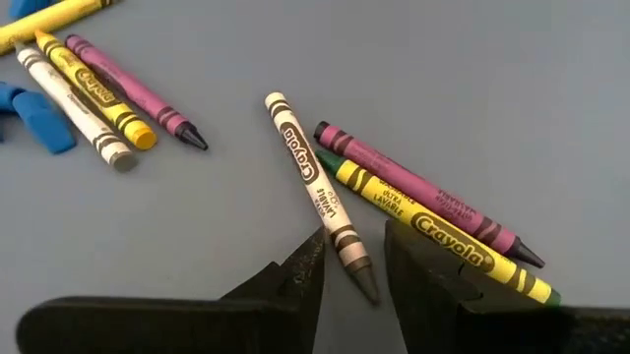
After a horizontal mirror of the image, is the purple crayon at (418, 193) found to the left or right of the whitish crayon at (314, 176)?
Left.
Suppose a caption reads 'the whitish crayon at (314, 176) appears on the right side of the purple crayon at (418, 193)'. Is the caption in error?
Yes.
